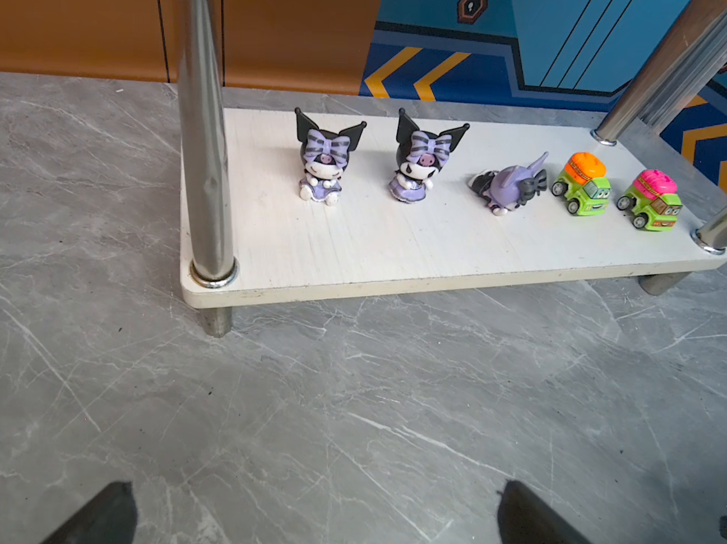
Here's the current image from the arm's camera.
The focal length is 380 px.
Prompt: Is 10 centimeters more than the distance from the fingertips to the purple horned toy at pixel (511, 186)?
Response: no

